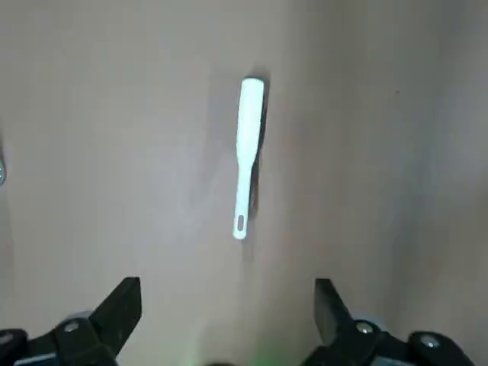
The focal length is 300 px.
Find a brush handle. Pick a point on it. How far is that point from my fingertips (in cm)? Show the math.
Where the fingertips would meet: at (229, 283), depth: about 15.6 cm
Brush handle: at (241, 213), depth: about 52.6 cm
Forward = object depth - fingertip depth = 52.6 - 15.6 = 37.0 cm
Right of the fingertips: about 0.1 cm
Down from the fingertips: about -0.3 cm
Total distance = sqrt(forward^2 + right^2 + down^2) = sqrt(37.0^2 + 0.1^2 + (-0.3)^2) = 37.0 cm
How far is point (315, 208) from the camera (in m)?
0.595
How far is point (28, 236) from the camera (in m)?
0.619
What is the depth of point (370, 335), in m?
0.091
